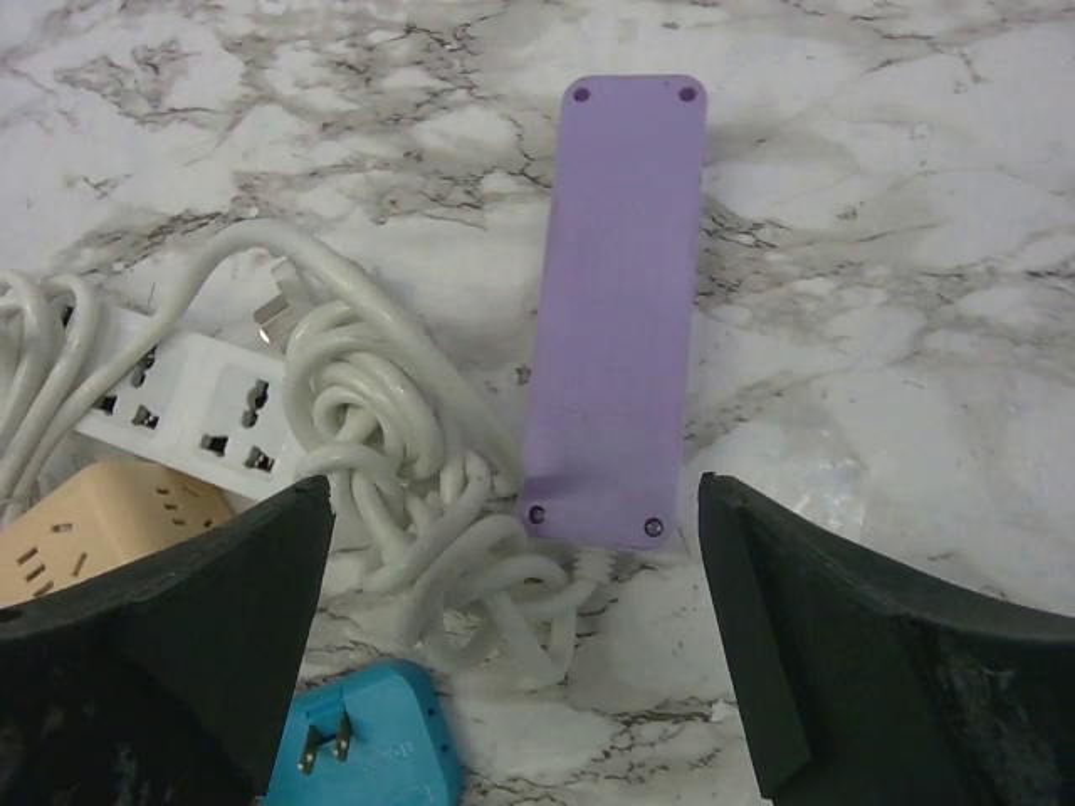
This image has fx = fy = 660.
> To make the purple strip bump the prongs by a sideways shove, should the shove go rightward or leftward, as the camera sees it?
leftward
> Imagine showing someone this image flipped left-to-right; which object would they see farther left, the purple strip or the blue plug?
the purple strip
> In a NumPy image array indexed as img[row, col] with row 0 at the top, is the row index of the purple strip smaller than that of the blue plug?
yes
> Does a leftward nudge carry the prongs toward the centre or away from the centre of the image?
away from the centre
> If this picture were rotated 90 degrees clockwise, which of the prongs or the purple strip would be further left?
the prongs
